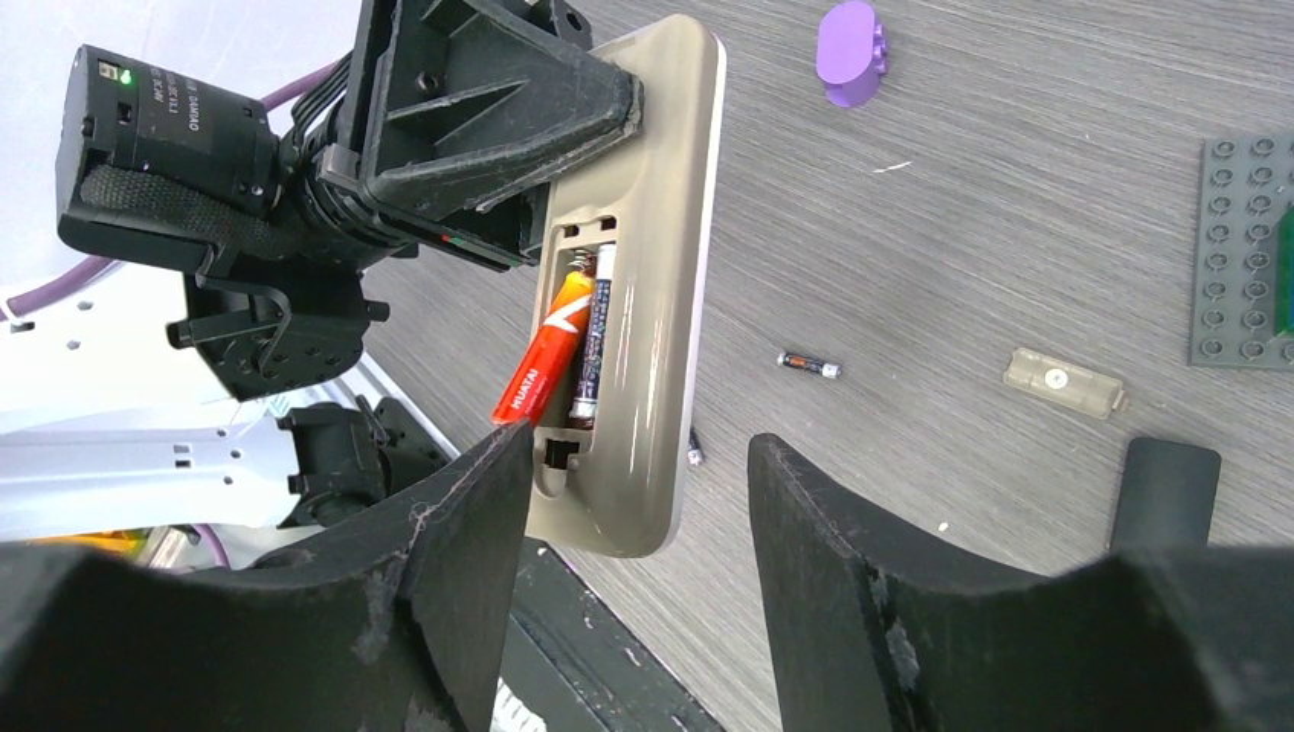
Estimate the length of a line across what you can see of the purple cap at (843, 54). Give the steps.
True size ≈ 4.7 cm
Edges: (817, 54), (887, 54)
Size in pixels = 887 - 817 = 70 px
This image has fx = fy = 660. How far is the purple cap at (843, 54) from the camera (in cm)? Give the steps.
Depth = focal length * true size / size in pixels = 660 * 4.7 / 70 = 44.3 cm
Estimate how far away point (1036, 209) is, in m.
0.404
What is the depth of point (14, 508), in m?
0.345
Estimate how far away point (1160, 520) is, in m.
0.337
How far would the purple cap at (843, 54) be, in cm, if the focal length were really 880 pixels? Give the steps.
Depth = focal length * true size / size in pixels = 880 * 4.7 / 70 = 59.1 cm
